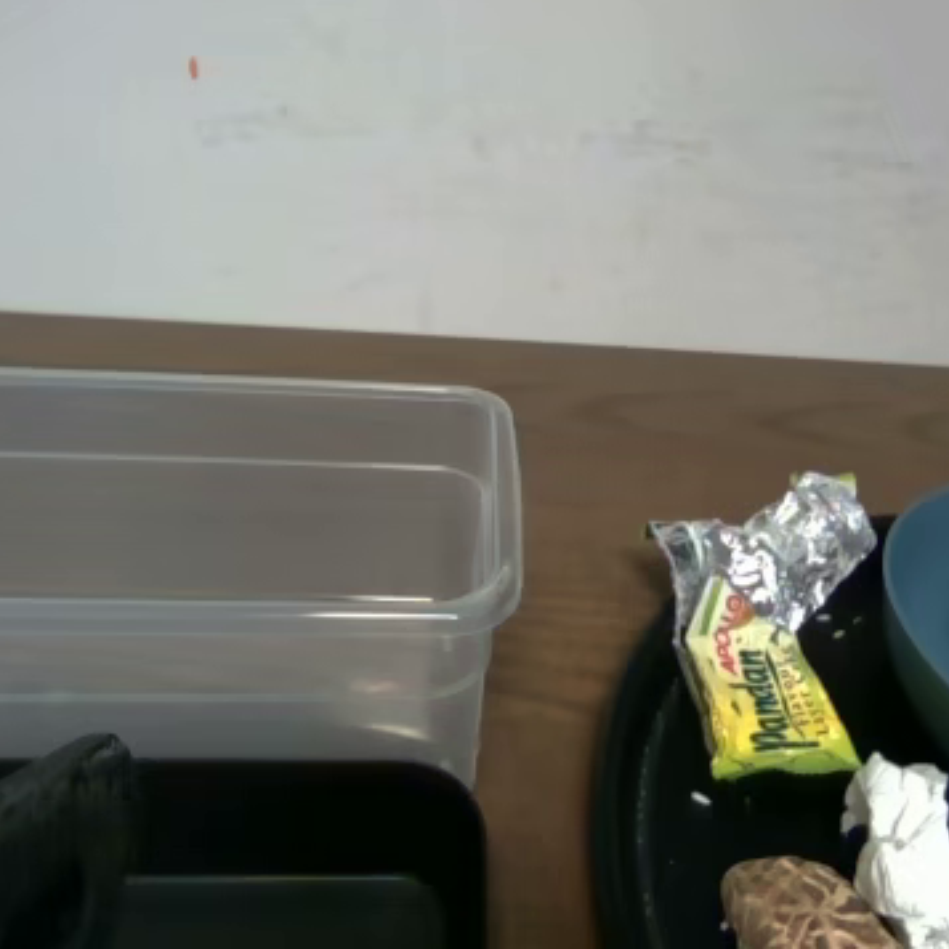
> Estimate how far the round black tray @ 681,825 sits to the left or right of the gripper tips.
[1] 4.3 centimeters right
[2] 4.3 centimeters left
1
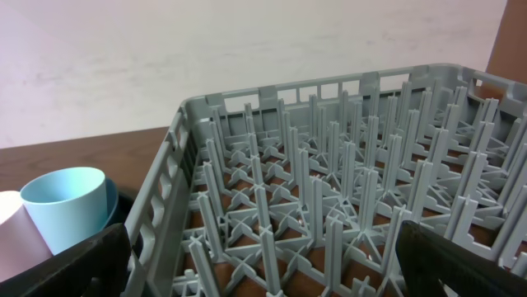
> Estimate how far the light blue cup sits to the left or right of the gripper tips.
[1] 19.9 centimeters right
[2] 19.9 centimeters left
2
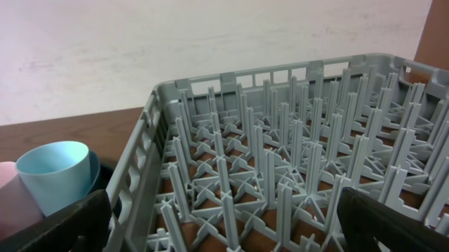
> Estimate how far the light blue cup sits to the left or right of the gripper tips.
[1] 19.9 centimeters right
[2] 19.9 centimeters left
2
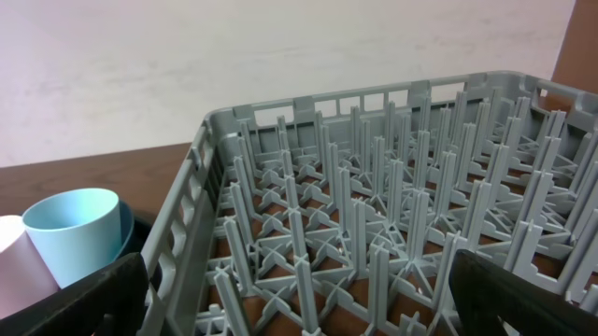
> Estimate how far the light blue cup sits to the left or right of the gripper tips.
[1] 19.6 centimeters right
[2] 19.6 centimeters left
2
